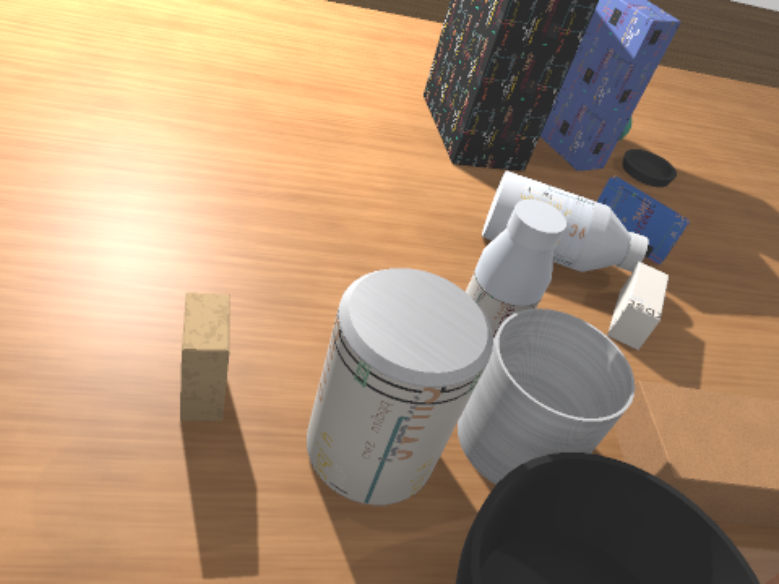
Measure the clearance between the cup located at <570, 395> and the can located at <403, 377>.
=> 17 mm
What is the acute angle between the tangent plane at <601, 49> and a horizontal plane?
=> 90 degrees
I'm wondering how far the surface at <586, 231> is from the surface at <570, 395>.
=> 153 mm
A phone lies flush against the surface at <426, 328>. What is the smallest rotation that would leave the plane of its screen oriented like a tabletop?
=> 0 degrees
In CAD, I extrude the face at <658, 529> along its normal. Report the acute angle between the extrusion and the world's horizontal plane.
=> 10 degrees
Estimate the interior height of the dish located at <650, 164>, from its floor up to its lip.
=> 8 mm
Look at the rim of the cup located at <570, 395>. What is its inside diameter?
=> 75 mm
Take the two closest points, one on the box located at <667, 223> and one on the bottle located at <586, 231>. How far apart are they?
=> 37 mm
